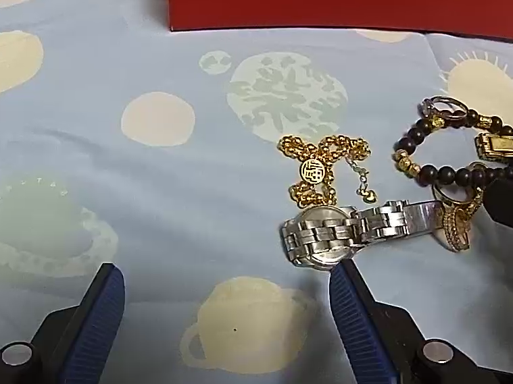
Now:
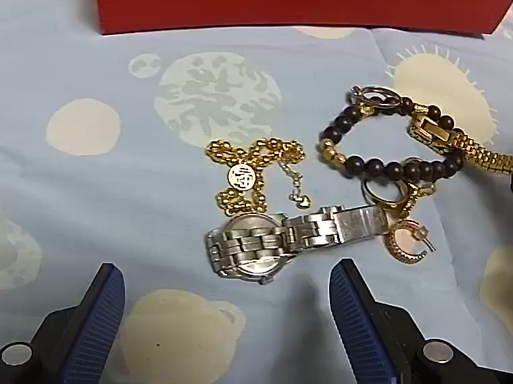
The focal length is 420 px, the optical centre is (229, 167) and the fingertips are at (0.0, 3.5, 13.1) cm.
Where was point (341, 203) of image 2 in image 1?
[405, 198]
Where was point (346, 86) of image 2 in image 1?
[417, 100]
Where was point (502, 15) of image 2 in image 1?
out of view
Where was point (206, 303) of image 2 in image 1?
[279, 290]
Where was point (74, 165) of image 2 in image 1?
[149, 156]
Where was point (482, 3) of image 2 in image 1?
out of view
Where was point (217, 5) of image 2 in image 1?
[283, 7]
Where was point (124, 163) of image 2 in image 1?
[198, 155]
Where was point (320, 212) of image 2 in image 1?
[387, 205]
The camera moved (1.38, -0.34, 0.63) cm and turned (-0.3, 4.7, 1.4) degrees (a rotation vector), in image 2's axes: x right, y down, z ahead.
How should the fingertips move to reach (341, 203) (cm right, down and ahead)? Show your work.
In image 1: (405, 198)
Lens distortion: too large to triangulate
Depth by eye: about 15.3 cm
Right of the camera = (x - centre x) * depth / focal length = (341 - 229) * 15.3 / 420 = 4.1 cm
Down from the camera = (y - centre y) * depth / focal length = (203 - 167) * 15.3 / 420 = 1.3 cm
From the fingertips = (right, down, depth) - fingertips = (4.1, 1.3, 15.3) - (0.0, 3.5, 13.1) = (4.1, -2.2, 2.2) cm
Between the fingers? no
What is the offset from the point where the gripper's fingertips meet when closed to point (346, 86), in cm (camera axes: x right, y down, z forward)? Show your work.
In image 1: (417, 100)
Lens distortion: too large to triangulate
Depth by eye: about 18.5 cm
Right of the camera: about 5.4 cm
Down from the camera: about -3.7 cm
From the fingertips = (right, down, depth) - fingertips = (5.4, -3.7, 18.5) - (0.0, 3.5, 13.1) = (5.4, -7.2, 5.4) cm
Between the fingers? no
